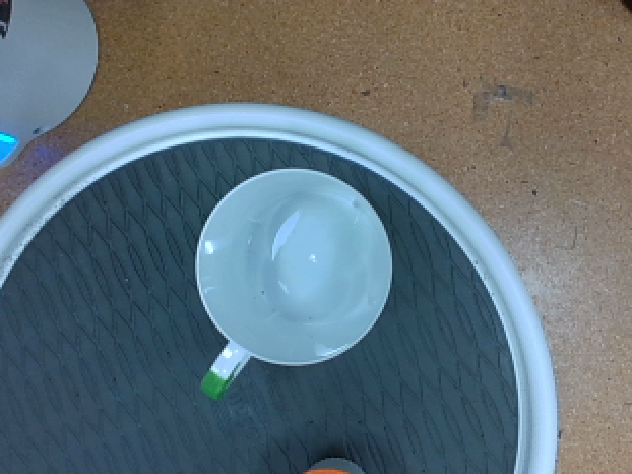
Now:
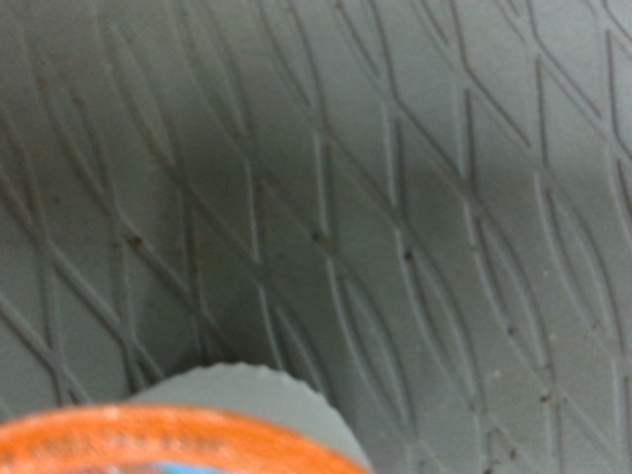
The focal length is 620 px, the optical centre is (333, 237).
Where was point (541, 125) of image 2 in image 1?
[421, 393]
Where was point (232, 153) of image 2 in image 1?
[337, 398]
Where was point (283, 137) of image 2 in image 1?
[350, 394]
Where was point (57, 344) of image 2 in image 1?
[289, 450]
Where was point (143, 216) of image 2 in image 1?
[313, 415]
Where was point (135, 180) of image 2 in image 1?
[311, 405]
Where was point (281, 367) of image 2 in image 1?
[349, 459]
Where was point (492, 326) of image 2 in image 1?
[408, 450]
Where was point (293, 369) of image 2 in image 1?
[352, 460]
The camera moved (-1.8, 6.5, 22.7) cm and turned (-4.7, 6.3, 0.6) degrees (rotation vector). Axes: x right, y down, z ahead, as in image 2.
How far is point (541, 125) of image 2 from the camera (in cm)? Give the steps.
Same point in image 1: (421, 393)
Lens distortion: small
Without the rotation = (421, 393) rotated by (4.7, -6.3, -0.6) degrees = (353, 338)
Shift in y = 338 − 125 = 213 px
Pixels from centre = 338 − 237 = 101 px
Depth = (focal length × move down − pixels from centre × move ahead) ÷ shift = (620 × 6.5 − 101 × 22.7) ÷ 213 = (4030 − 2292.7) ÷ 213 = 1737.3 ÷ 213 = 8.2 cm
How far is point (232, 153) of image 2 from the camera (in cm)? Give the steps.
Same point in image 1: (337, 398)
Lens distortion: small
Without the rotation = (337, 398) rotated by (4.7, -6.3, -0.6) degrees = (271, 346)
Shift in y = 346 − 153 = 193 px
Pixels from centre = 346 − 237 = 109 px
Depth = (focal length × move down − pixels from centre × move ahead) ÷ shift = (620 × 6.5 − 109 × 22.7) ÷ 193 = (4030 − 2474.3) ÷ 193 = 1555.7 ÷ 193 = 8.1 cm
